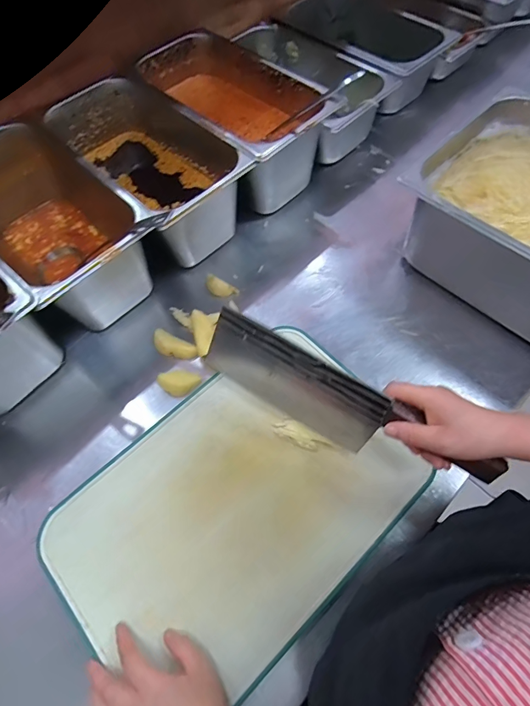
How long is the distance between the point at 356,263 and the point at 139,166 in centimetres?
43.1

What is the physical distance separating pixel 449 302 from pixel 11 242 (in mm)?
669

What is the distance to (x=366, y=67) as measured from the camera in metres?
0.640

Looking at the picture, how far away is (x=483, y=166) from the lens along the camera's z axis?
1.723 feet

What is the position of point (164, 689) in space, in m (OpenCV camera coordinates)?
(-0.085, 0.285, 0.331)

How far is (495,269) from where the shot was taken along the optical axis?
0.462 metres

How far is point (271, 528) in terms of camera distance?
438mm

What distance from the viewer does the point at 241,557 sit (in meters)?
0.427

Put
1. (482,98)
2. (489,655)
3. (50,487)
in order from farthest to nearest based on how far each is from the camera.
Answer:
1. (482,98)
2. (50,487)
3. (489,655)

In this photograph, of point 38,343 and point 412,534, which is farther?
point 38,343

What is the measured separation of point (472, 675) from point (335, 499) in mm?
275

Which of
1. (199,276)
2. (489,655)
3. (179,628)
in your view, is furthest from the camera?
(199,276)

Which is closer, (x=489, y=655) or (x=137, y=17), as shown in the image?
(x=489, y=655)

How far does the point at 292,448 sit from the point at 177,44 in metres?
0.646

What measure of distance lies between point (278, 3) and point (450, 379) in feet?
2.418

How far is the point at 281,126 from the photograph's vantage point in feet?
2.005

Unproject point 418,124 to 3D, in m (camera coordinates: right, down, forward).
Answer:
(0.298, -0.446, 0.762)

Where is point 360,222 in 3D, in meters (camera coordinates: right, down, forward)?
(0.154, -0.211, 0.634)

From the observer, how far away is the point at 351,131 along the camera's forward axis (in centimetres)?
66.2

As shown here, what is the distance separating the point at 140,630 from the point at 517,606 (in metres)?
0.358

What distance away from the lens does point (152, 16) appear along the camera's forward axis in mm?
653

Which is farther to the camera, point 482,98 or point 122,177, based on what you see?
point 482,98

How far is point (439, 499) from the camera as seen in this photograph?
448 mm
